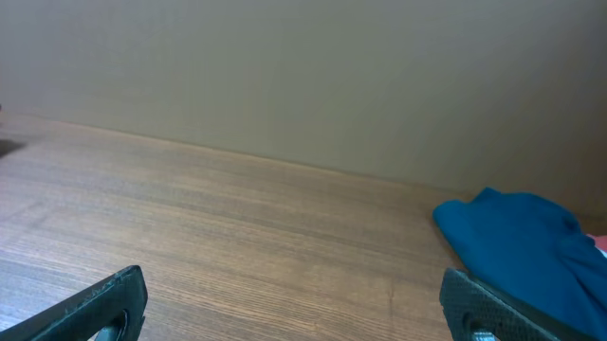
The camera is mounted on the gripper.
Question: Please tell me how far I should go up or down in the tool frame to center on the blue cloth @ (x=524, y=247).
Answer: down 193 millimetres

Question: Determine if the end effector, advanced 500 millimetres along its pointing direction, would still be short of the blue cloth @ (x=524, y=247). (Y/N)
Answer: N

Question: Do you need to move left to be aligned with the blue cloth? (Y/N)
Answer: N

